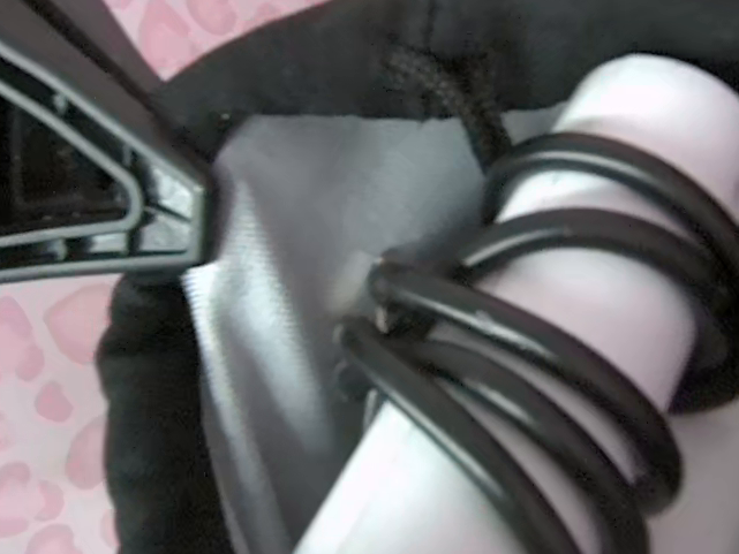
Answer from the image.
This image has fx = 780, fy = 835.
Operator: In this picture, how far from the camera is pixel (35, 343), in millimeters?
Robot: About 702 mm
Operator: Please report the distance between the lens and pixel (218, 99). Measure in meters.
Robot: About 0.127 m
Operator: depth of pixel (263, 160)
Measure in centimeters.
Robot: About 12.7 cm
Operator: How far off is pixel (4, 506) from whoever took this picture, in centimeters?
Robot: About 69.6 cm
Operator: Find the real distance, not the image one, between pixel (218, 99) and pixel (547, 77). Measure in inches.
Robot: About 2.1 in
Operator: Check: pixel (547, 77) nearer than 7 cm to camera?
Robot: No
